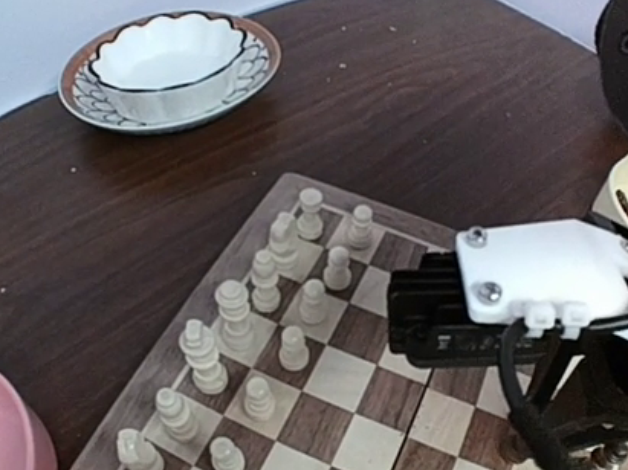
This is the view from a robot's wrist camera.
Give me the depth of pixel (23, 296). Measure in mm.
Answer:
316 mm.
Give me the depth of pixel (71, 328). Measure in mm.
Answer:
302 mm.
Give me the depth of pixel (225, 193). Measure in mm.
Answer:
383 mm.
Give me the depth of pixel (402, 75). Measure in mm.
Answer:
501 mm.
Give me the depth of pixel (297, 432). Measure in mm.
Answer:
243 mm.
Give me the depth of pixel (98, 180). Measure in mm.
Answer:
390 mm.
